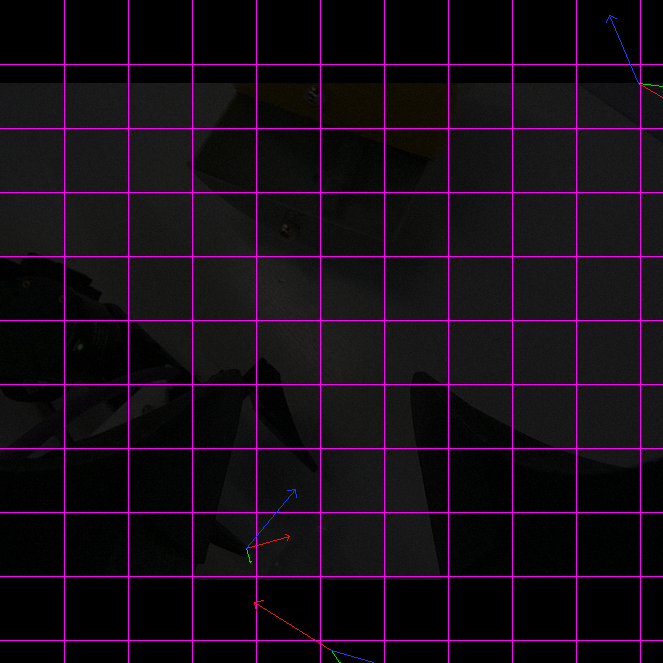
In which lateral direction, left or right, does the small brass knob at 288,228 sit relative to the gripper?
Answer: Left
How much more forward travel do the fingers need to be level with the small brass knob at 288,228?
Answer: 0.247 metres
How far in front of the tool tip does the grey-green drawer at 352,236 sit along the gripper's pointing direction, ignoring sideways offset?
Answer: 0.222 metres
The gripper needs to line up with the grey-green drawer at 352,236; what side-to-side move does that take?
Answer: Right by 0.015 metres
